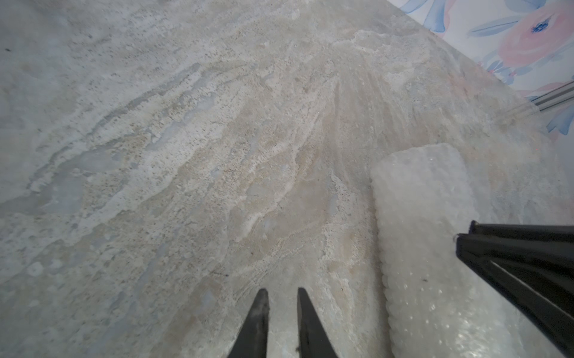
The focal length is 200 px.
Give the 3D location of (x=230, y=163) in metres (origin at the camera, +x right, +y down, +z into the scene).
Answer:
(-0.041, -0.014, 0.156)

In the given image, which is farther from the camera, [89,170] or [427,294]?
[427,294]

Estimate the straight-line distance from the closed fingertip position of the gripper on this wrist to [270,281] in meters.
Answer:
0.052

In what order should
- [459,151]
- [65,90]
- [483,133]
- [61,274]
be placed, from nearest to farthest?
[61,274] → [65,90] → [459,151] → [483,133]

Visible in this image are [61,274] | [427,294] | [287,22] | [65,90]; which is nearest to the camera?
[61,274]

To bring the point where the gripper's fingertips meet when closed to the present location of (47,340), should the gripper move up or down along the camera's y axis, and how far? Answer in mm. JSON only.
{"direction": "down", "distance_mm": 21}

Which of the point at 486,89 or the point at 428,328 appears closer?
the point at 428,328

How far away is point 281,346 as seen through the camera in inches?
5.31

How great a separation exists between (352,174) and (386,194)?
0.036m

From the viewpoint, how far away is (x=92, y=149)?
0.407ft

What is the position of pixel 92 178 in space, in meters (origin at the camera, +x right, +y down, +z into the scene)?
(-0.114, -0.002, 0.120)

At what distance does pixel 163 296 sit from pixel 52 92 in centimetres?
13.6

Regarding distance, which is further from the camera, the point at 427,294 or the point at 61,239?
the point at 427,294

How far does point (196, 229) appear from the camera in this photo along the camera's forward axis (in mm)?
135

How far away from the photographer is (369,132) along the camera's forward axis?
0.233 metres

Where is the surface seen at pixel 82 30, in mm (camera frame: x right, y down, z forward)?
(-140, -100, 140)

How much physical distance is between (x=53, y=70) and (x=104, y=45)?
1.39 inches

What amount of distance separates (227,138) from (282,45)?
125 mm

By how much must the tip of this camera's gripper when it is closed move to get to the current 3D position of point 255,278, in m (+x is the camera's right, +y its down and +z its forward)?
(-0.019, 0.012, 0.045)

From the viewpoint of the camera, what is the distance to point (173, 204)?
13.3 cm

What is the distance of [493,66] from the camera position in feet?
1.597

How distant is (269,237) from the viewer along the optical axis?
152mm

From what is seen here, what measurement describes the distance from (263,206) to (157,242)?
2.85 inches

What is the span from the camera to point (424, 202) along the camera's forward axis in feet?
0.526

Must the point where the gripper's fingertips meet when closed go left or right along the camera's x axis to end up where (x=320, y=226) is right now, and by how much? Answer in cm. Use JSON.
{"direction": "right", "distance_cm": 3.3}

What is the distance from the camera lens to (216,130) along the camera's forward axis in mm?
159
